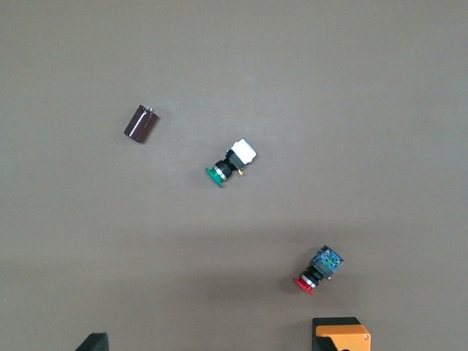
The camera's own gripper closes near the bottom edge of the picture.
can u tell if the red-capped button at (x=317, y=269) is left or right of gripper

Right

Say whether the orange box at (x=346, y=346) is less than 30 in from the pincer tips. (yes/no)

Yes

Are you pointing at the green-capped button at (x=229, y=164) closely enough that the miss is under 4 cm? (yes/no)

No

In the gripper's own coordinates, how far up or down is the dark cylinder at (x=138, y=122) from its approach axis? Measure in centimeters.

Up: 15.9 cm

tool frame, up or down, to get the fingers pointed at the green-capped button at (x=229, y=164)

Up

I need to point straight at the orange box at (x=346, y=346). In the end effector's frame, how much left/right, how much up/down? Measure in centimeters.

Right: 18.2 cm and down: 18.0 cm

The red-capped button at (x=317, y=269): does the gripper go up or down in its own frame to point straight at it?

Down

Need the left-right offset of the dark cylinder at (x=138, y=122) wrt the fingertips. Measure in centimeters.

Left: 13.4 cm

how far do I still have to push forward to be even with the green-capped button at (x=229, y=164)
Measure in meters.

About 0.383 m

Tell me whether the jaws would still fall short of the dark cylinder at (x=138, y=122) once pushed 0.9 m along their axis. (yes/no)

No

